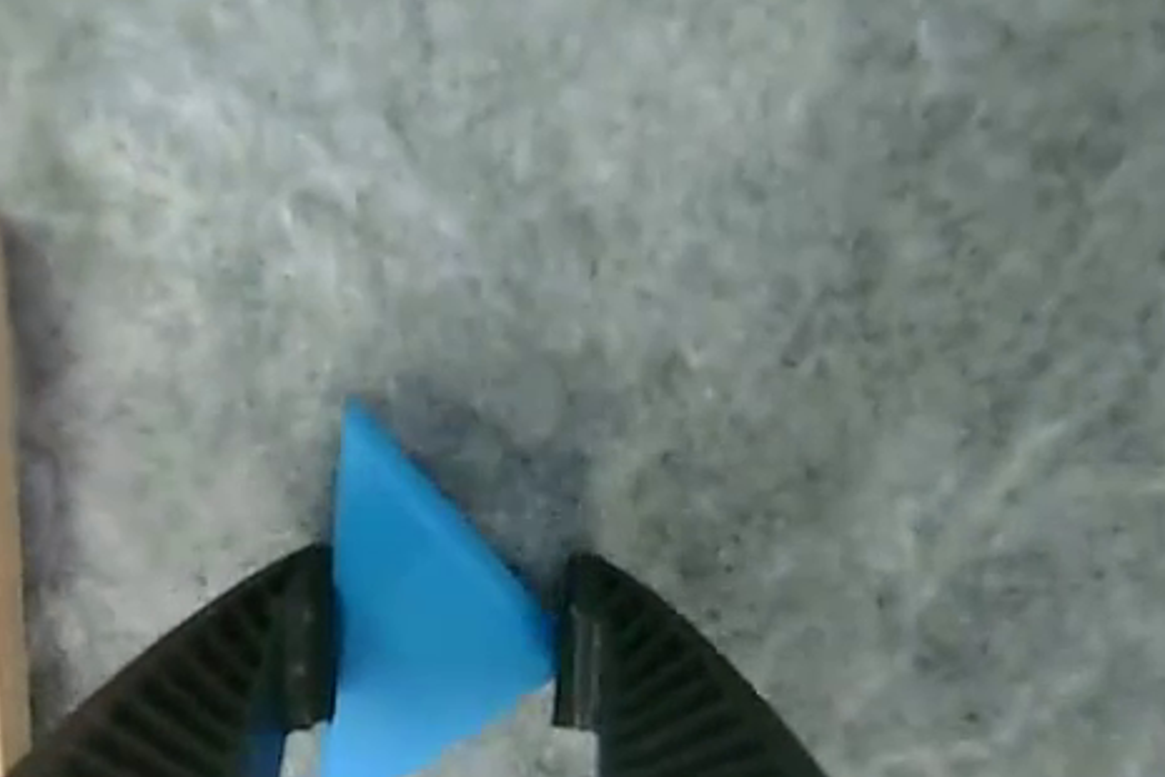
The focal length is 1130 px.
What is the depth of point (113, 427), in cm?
11.6
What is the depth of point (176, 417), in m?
0.115
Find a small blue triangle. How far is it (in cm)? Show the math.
Position in the image: (424, 617)
Edge pixels: (333, 613), (549, 623)
Size in pixels = sqrt((549 - 333)^2 + (623 - 613)^2) = 216 px
Physical size: about 2.2 cm
Distance from the camera = focal length * physical size / size in pixels = 1130 * 2.2 / 216 = 11.5 cm
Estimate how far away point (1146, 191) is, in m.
0.108
